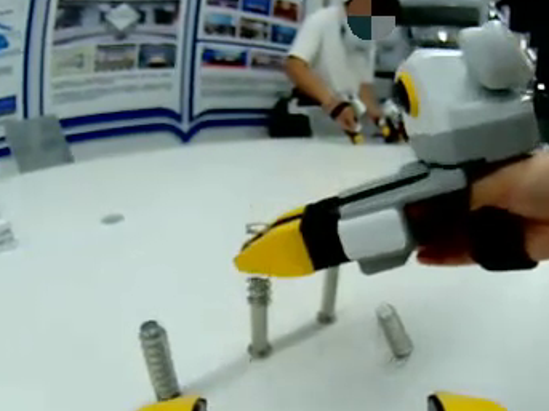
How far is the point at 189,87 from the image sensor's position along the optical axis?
7.302 feet

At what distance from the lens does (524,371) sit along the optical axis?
183mm

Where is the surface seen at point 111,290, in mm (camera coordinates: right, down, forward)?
(-157, 76, 289)

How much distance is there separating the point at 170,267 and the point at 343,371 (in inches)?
8.22

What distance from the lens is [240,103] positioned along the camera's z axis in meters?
2.52

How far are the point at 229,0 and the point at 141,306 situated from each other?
2475mm

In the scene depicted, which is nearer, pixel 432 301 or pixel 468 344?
pixel 468 344

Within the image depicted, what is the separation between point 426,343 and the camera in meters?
0.23

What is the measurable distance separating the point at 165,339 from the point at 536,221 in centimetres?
21.3

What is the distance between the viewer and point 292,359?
0.716 feet

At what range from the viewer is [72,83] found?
5.622ft

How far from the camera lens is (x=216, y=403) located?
0.18 meters

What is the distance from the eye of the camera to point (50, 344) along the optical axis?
20.8cm

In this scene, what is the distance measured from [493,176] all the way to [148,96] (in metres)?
2.26

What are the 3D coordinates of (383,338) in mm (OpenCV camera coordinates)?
(83, 102, 238)

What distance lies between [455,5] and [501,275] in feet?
7.67

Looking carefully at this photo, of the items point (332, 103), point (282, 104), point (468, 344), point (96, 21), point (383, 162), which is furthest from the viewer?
point (282, 104)

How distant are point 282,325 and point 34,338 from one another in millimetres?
211

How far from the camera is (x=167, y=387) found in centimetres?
16.9

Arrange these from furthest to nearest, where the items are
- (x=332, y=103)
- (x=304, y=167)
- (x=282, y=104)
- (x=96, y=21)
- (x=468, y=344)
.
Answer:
(x=282, y=104)
(x=96, y=21)
(x=332, y=103)
(x=304, y=167)
(x=468, y=344)

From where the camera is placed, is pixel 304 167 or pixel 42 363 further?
pixel 304 167

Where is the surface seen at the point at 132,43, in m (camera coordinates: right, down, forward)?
(-0.925, -1.043, 1.863)

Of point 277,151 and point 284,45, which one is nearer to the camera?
point 277,151
